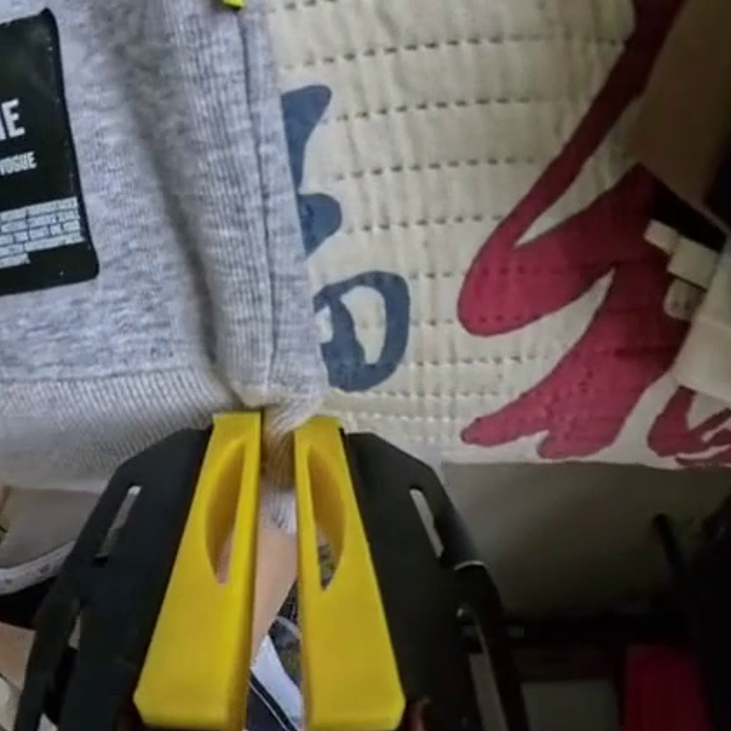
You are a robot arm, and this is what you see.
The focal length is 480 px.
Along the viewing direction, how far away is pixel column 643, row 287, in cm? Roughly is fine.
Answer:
Roughly 13 cm from the viewpoint.
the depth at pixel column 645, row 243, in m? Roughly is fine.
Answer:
That's 0.12 m.
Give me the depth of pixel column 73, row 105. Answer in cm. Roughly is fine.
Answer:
I'd estimate 10 cm.
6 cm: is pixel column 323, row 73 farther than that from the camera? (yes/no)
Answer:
yes
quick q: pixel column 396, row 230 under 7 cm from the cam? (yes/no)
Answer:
no
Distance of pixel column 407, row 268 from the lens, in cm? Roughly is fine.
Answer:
Its depth is about 13 cm.
